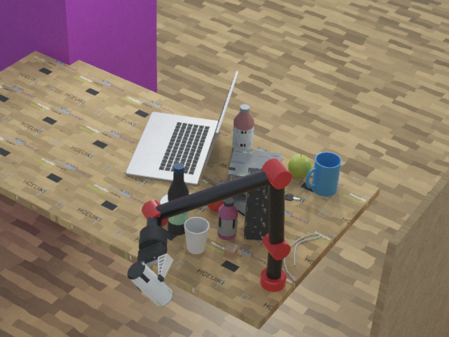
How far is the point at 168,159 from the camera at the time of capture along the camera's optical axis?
3029 mm

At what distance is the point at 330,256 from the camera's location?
3944 mm

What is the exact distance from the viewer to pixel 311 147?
14.862 feet

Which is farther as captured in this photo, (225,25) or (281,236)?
(225,25)

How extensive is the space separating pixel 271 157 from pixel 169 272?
1.845ft

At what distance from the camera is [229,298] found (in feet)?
8.466

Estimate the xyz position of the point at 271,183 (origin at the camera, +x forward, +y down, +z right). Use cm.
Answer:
(236.0, 3.7, 11.7)

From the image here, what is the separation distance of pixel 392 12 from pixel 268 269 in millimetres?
3359

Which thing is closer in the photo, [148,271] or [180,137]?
[148,271]

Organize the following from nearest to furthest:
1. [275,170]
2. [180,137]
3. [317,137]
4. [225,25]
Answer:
[275,170]
[180,137]
[317,137]
[225,25]

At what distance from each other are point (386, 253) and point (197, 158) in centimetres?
104.9

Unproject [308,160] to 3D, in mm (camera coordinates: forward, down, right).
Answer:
(2972, -25, 260)

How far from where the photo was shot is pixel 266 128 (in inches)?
182.72

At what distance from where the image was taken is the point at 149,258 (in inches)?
96.15

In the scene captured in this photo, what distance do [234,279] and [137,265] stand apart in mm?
373

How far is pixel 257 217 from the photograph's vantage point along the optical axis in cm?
271.4

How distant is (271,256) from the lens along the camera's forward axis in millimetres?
2546
